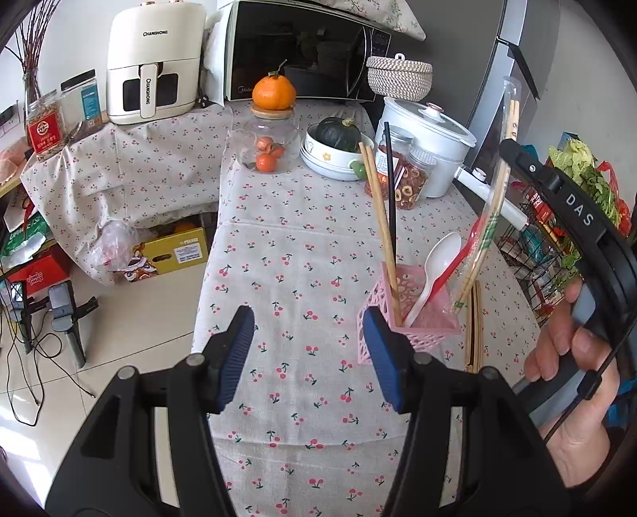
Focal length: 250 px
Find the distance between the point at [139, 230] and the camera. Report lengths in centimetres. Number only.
49.7

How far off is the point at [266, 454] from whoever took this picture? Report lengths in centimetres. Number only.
17.0

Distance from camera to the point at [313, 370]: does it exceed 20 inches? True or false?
False

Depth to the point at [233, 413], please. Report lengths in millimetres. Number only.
194

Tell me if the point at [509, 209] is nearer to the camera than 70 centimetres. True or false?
True

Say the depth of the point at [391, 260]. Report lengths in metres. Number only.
0.202

